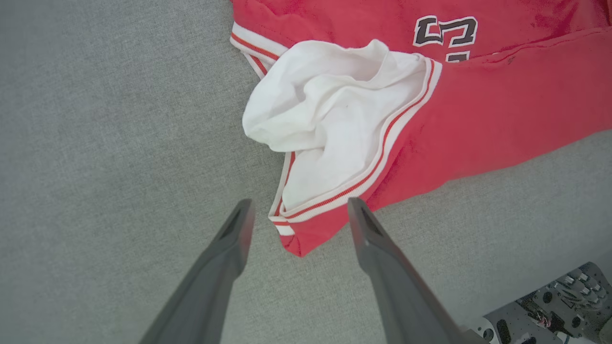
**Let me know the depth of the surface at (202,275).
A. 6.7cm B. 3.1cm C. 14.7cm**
A

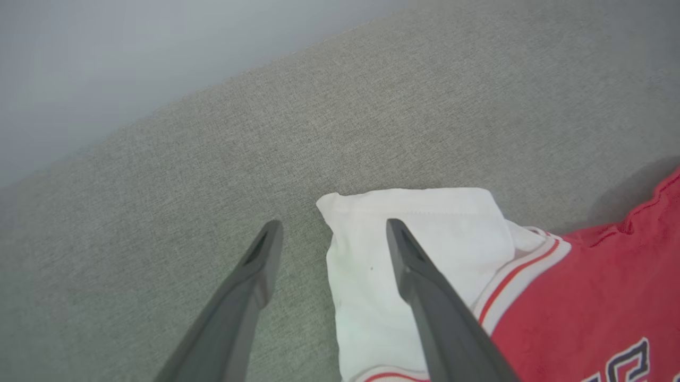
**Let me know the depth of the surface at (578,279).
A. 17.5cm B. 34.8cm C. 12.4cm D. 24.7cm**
A

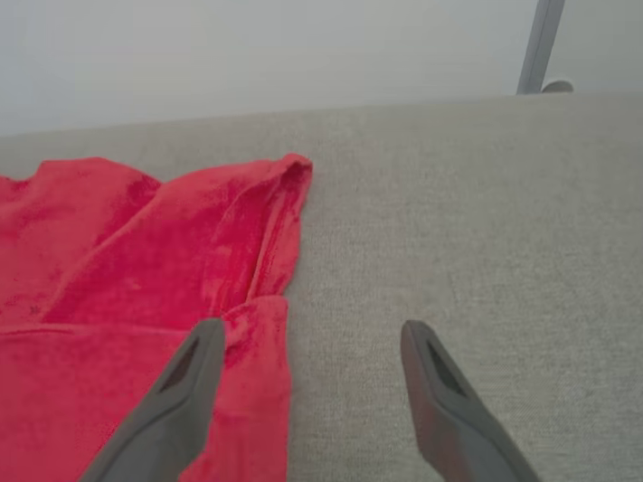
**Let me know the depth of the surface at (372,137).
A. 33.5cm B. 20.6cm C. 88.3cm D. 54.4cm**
A

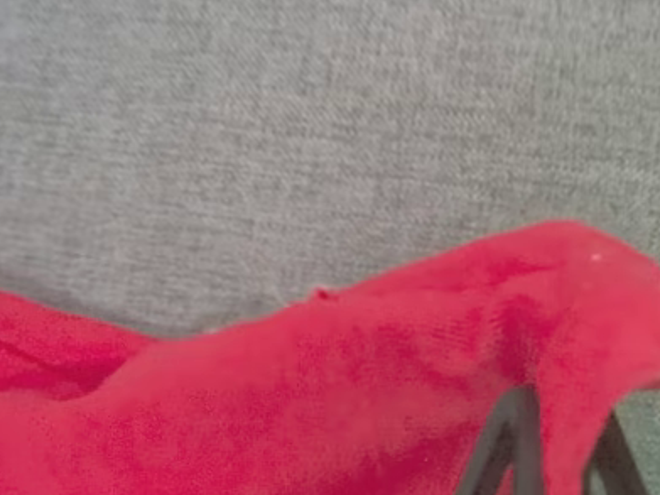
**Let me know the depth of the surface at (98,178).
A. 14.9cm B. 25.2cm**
A

